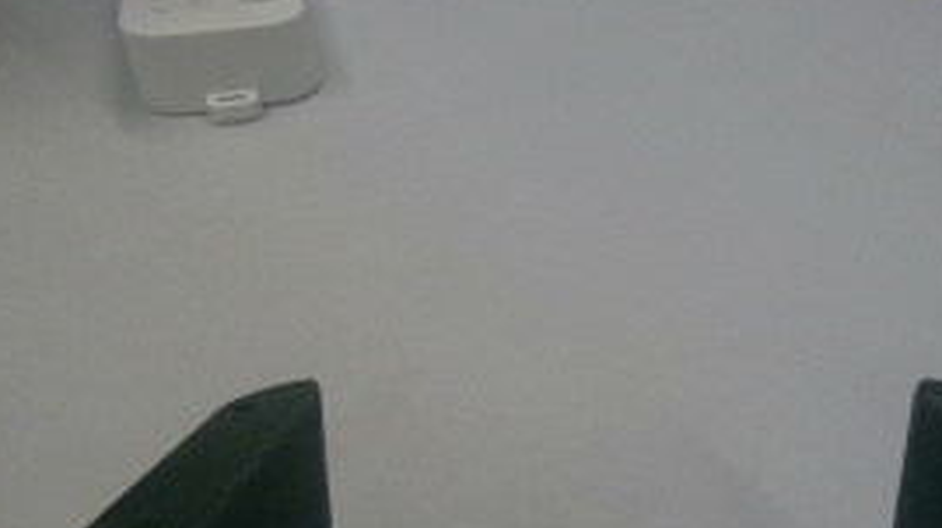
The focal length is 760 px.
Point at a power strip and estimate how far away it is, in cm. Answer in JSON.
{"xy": [215, 22], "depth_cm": 27.9}
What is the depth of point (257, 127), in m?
0.287
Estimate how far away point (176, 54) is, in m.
0.277
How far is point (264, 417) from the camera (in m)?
0.085
